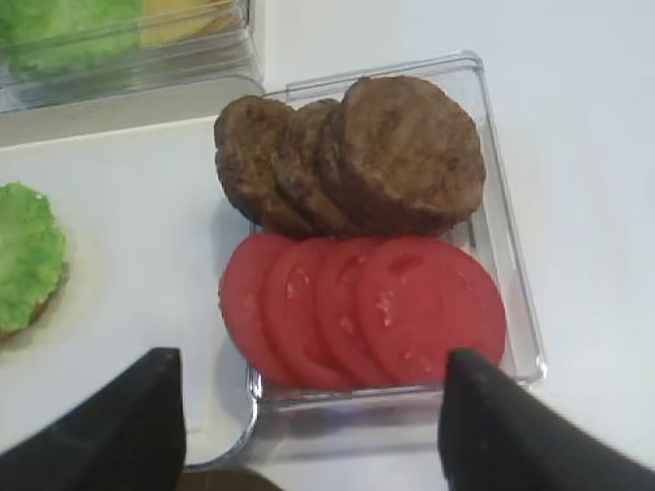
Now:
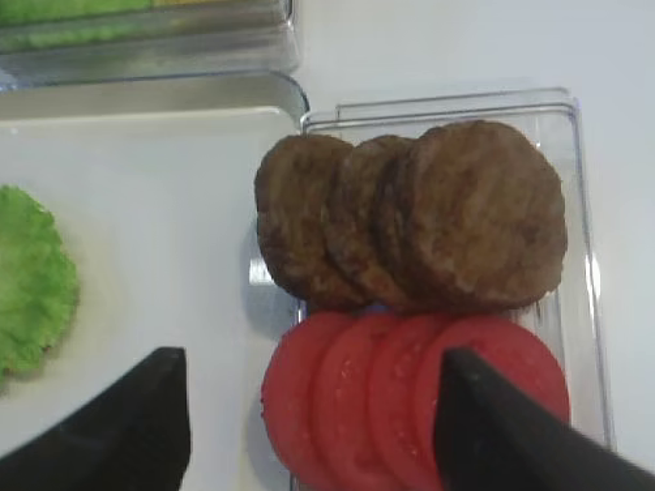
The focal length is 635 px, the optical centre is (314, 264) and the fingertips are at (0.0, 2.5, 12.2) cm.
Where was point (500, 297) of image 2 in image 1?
[426, 206]
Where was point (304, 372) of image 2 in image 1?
[257, 274]
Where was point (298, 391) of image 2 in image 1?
[251, 288]
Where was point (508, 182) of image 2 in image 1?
[428, 121]
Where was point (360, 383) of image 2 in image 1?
[309, 285]
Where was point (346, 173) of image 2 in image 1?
[292, 122]
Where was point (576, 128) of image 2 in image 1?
[482, 82]
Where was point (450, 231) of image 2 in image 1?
[379, 153]
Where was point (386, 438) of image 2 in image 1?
[334, 332]
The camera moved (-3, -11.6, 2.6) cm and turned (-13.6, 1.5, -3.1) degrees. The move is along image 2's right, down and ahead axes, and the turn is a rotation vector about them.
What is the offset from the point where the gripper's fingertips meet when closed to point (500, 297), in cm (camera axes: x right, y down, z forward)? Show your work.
Same point in image 1: (426, 206)
Lens distortion: small
Without the rotation = (426, 206) rotated by (13.6, -1.5, 3.1) degrees = (421, 54)
Shift in y = 54 - 297 = -243 px
Pixels from centre = 54 - 264 = -210 px
Depth = (focal length * move down - pixels from centre * move ahead) / shift = (635 * (-11.6) - (-210) * 2.6) / (-243) = (-7366 - (-546)) / (-243) = -6820 / (-243) = 28.1 cm
Right of the camera = (x - centre x) * depth / focal length = (500 - 314) * 28.1 / 635 = 8.2 cm
Down from the camera = (y - centre y) * depth / focal length = (297 - 264) * 28.1 / 635 = 1.5 cm
From the fingertips = (right, down, depth) - fingertips = (8.2, 1.5, 28.1) - (0.0, 2.5, 12.2) = (8.2, -1.0, 15.9) cm
Would closing now pinch that exact spot? no
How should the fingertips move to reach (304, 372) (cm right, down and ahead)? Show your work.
Same point in image 1: (257, 274)
Lens distortion: small
Without the rotation = (257, 274) rotated by (13.6, -1.5, 3.1) degrees = (242, 117)
Shift in y = 117 - 372 = -255 px
Pixels from centre = 117 - 264 = -147 px
Depth = (focal length * move down - pixels from centre * move ahead) / shift = (635 * (-11.6) - (-147) * 2.6) / (-255) = (-7366 - (-382.2)) / (-255) = -6983.8 / (-255) = 27.4 cm
Right of the camera = (x - centre x) * depth / focal length = (304 - 314) * 27.4 / 635 = -0.4 cm
Down from the camera = (y - centre y) * depth / focal length = (372 - 264) * 27.4 / 635 = 4.7 cm
From the fingertips = (right, down, depth) - fingertips = (-0.4, 4.7, 27.4) - (0.0, 2.5, 12.2) = (-0.4, 2.2, 15.2) cm
Would closing now pinch that exact spot? no
